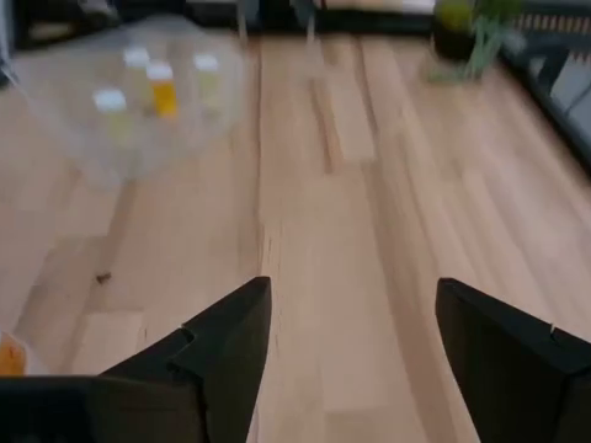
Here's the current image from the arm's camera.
Question: I want to know how far point (369, 244) is from the camera. Use centimetres.
Answer: 37.7 cm

Question: What depth does the camera see point (477, 164) at? Use centimetres.
Answer: 45.7 cm

Question: need distance point (477, 164) to point (514, 421)
Use centimetres.
Answer: 43.9 cm

Question: How far away does point (514, 421) sit from the point where this was shot? Use centimetres.
Answer: 6.9 cm

